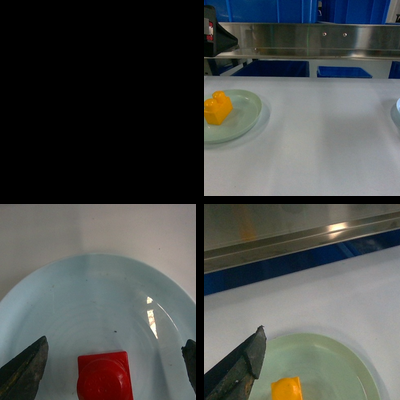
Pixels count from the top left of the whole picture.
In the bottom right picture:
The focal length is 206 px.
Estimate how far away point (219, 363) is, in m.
0.076
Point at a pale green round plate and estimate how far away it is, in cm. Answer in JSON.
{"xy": [341, 367], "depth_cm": 26.5}
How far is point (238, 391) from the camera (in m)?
0.078
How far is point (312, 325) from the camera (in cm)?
30.5
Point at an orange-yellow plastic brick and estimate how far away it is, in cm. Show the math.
Position in the image: (287, 394)
Edge pixels: (272, 397), (302, 394)
Apparent span = √((302 − 272)² + (397 − 394)²) = 30 px
Physical span ≈ 2.8 cm
Distance = focal length × physical span ÷ apparent span = 206 × 2.8 ÷ 30 = 19.2 cm
